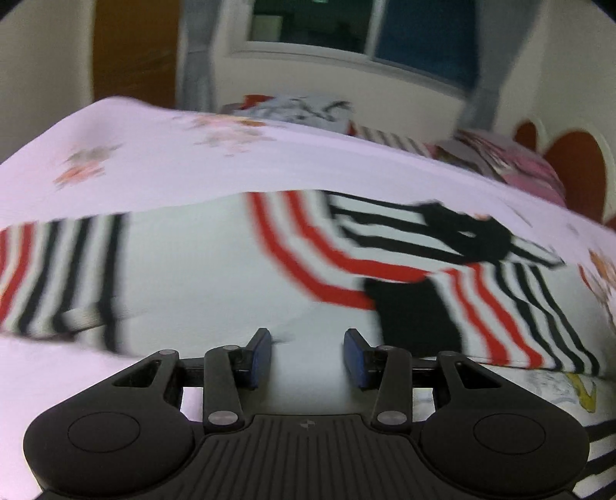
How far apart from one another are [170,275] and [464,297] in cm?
25.0

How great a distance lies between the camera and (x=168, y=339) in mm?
160

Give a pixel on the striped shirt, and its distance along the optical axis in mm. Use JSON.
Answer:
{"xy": [215, 269], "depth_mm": 211}

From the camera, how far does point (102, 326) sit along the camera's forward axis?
0.494ft

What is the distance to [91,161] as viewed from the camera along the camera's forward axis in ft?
1.00

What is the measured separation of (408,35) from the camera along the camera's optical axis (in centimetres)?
133.0

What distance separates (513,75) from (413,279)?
2165 mm

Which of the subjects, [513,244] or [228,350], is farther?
[513,244]

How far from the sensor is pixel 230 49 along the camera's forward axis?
142.6 cm

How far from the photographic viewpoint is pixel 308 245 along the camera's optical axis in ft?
0.82

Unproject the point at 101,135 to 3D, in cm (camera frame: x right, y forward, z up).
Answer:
(-35.8, 36.3, 22.7)

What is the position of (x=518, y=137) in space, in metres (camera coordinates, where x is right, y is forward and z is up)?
(1.478, 1.467, 0.909)

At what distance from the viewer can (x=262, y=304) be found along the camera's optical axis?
0.19m

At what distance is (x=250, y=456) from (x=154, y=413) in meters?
0.03

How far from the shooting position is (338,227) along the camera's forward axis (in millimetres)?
280

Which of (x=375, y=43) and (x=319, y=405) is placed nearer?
(x=319, y=405)

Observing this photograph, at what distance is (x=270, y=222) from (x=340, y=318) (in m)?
0.12

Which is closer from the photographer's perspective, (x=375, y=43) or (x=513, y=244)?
(x=513, y=244)
